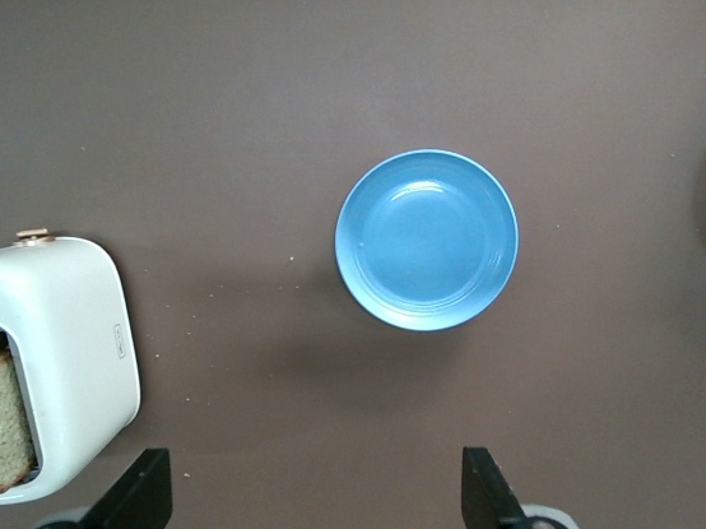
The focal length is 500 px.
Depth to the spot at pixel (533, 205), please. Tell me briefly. I'd say 557 millimetres.
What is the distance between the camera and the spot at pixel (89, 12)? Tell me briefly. Around 517 millimetres.
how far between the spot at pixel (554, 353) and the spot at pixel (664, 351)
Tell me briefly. 133 millimetres or so.
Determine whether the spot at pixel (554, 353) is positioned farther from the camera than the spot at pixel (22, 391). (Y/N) Y
